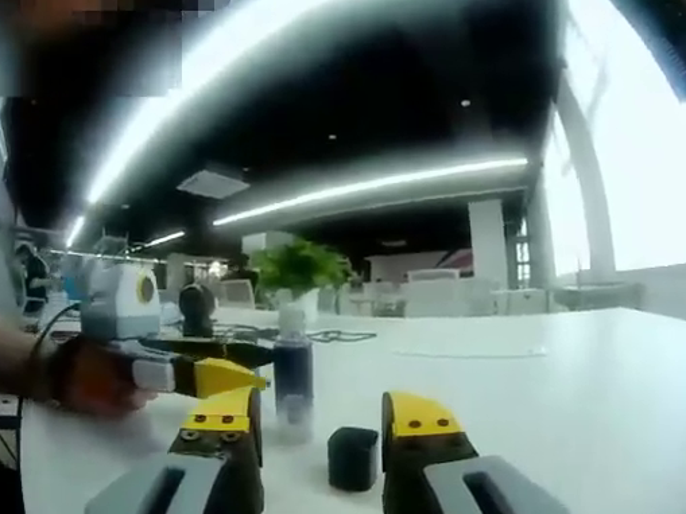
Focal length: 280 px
A string stretched from the spot at x=298, y=287 to the spot at x=386, y=361 would measure 53 centimetres.
Looking at the spot at x=386, y=361 and the spot at x=236, y=254, the one further back is the spot at x=236, y=254.
From the lens, the spot at x=555, y=229 is about 297 centimetres away.
Of the spot at x=298, y=287 and the spot at x=524, y=186, the one with the larger depth is the spot at x=524, y=186.
